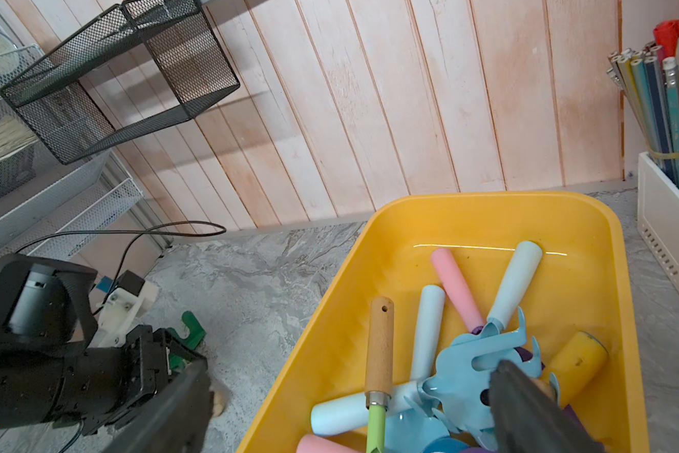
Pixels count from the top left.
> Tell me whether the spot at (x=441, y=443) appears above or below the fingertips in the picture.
below
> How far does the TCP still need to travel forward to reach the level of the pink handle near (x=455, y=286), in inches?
~8.6 in
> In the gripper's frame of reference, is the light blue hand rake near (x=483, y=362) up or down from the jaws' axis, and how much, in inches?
6.5 in down
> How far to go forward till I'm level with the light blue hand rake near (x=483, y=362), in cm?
~13.5 cm
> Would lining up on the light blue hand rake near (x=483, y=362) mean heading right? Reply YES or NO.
YES
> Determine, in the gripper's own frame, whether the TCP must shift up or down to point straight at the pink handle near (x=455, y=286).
down
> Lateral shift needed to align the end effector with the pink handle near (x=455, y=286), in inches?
4.2 in right
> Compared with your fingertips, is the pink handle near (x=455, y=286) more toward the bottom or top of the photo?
top
